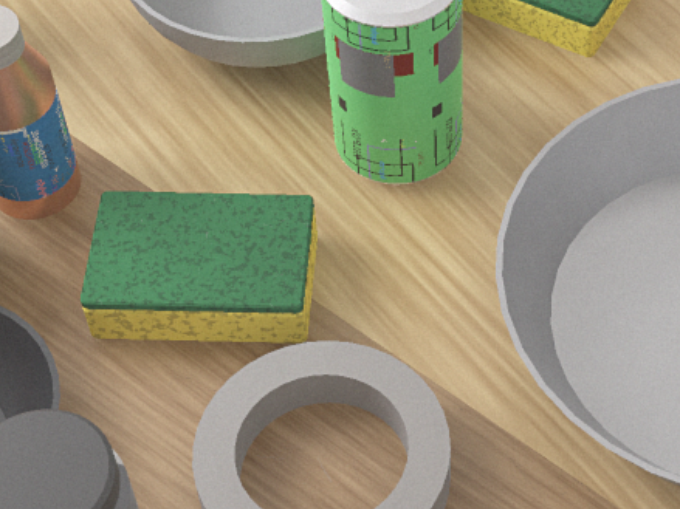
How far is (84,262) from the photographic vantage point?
32.64 inches

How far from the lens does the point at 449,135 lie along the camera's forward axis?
831 mm

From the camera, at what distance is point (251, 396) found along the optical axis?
2.455 ft

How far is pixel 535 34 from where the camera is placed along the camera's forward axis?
89.9 cm

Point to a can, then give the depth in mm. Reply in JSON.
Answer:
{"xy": [394, 53], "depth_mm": 765}

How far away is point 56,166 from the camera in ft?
2.712

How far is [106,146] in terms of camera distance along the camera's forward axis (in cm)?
87.4

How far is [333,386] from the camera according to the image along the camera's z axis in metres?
0.760
